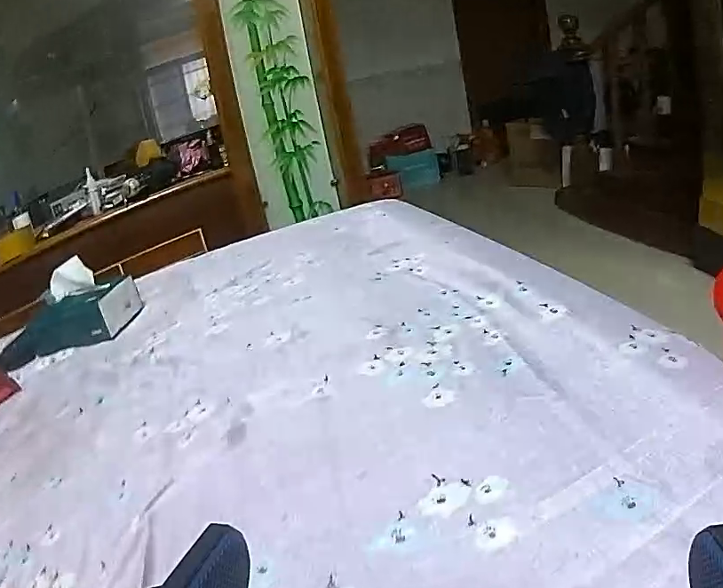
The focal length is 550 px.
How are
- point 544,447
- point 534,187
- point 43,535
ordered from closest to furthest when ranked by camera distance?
point 544,447, point 43,535, point 534,187

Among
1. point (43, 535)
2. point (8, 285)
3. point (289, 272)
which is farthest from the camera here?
point (8, 285)

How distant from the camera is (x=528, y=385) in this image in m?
0.318

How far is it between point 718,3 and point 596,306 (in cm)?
192.5

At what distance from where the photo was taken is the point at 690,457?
0.710ft

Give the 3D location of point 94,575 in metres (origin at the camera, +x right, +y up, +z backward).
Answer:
(-0.161, -0.149, -0.256)

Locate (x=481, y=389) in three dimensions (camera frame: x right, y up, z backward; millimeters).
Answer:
(74, -59, -328)

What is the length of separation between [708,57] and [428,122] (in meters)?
3.222

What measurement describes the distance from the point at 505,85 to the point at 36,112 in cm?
440.2

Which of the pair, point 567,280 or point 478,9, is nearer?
point 567,280

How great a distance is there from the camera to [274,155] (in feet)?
4.491

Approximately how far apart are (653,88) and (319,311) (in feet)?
11.027

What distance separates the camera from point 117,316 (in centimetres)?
62.5

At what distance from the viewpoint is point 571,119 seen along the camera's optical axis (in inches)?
121.19

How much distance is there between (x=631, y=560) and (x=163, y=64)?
4.495 feet

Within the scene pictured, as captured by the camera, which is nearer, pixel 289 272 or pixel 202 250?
pixel 289 272

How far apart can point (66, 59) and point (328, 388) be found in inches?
49.43

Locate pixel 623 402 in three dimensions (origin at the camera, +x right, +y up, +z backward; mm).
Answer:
(143, -58, -271)

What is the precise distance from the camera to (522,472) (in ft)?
0.821

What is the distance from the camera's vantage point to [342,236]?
74.4 cm

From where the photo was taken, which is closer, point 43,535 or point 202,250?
point 43,535

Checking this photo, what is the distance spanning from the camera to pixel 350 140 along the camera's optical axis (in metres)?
1.278

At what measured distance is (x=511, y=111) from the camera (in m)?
4.509
